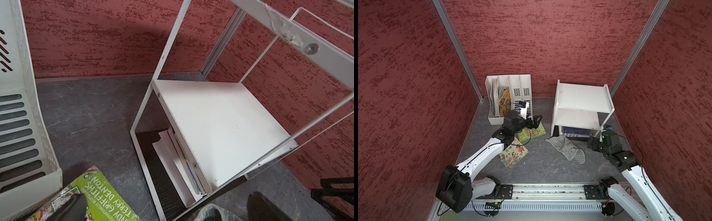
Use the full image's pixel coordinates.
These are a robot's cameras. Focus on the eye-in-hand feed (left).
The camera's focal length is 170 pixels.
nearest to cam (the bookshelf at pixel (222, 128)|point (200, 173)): point (200, 173)
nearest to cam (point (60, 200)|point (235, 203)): point (60, 200)
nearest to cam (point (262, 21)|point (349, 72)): point (349, 72)
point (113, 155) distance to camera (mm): 364
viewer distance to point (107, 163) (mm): 349
